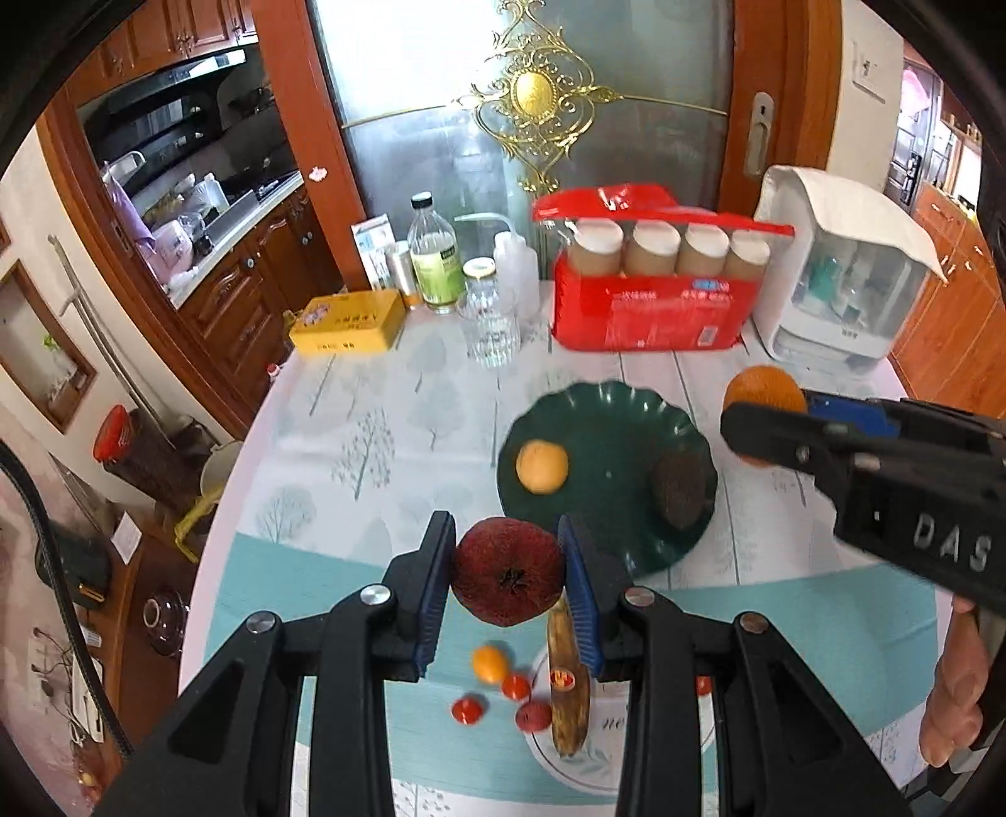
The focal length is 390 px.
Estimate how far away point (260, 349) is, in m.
1.358
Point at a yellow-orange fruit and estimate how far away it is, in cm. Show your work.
Location: (542, 466)
Edges: (539, 494), (544, 440)
Apparent span = √((544 − 539)² + (494 − 440)²) = 54 px
Actual span ≈ 5.4 cm
Depth = focal length × actual span ÷ apparent span = 390 × 5.4 ÷ 54 = 39.0 cm
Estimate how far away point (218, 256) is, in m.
1.038
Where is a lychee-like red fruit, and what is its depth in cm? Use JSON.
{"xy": [533, 715], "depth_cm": 26.7}
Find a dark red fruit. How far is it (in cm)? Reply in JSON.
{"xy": [508, 580], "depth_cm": 10.0}
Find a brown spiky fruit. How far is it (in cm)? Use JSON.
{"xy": [683, 488], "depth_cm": 34.4}
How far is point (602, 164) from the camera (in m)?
0.490
